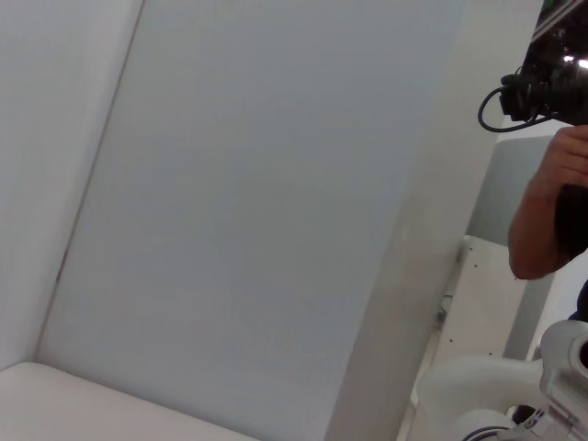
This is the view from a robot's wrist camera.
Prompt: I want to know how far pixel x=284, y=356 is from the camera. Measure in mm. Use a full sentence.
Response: Looking through the camera, pixel x=284, y=356 is about 680 millimeters away.

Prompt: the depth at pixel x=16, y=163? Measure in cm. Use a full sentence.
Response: Looking through the camera, pixel x=16, y=163 is about 54.1 centimeters away.

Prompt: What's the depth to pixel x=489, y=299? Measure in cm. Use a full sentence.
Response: The camera is separated from pixel x=489, y=299 by 129.2 centimeters.

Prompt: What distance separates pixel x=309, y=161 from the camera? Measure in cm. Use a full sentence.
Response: Pixel x=309, y=161 sits 66.4 centimeters from the camera.

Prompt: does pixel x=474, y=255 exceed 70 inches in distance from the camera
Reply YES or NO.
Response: NO

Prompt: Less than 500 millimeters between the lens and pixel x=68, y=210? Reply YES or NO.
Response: NO

